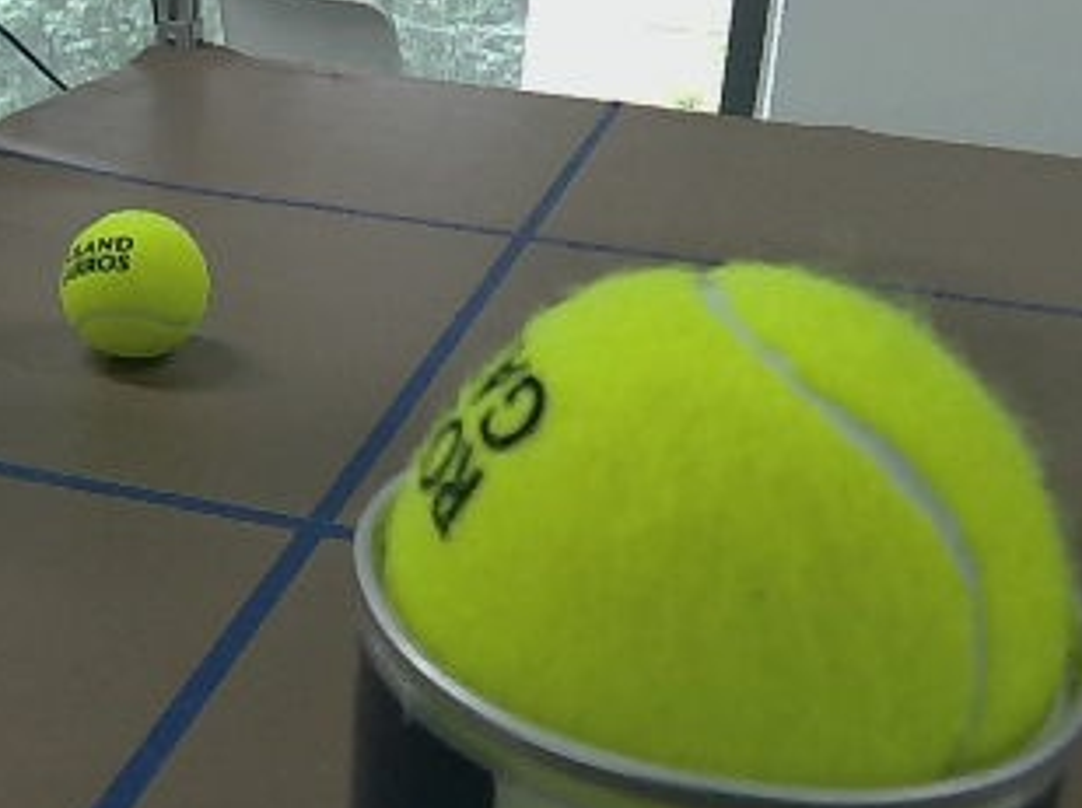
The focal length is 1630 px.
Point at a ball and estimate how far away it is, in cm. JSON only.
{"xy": [726, 529], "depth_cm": 14.0}
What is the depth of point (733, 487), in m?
0.141
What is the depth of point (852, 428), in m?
0.145
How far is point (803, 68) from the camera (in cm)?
240.2
